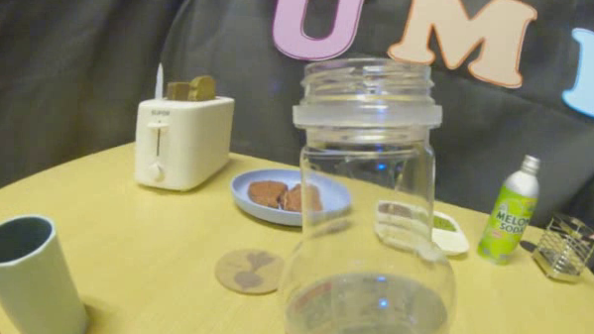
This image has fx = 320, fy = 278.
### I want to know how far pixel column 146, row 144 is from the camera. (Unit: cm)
roughly 51.9 cm

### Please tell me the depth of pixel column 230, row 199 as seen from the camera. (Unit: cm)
roughly 53.3 cm

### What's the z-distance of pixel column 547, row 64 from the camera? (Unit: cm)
roughly 58.8 cm

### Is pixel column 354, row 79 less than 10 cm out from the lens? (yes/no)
yes

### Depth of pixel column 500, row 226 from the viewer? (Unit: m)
roughly 0.387 m

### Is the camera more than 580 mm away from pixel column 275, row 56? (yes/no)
yes

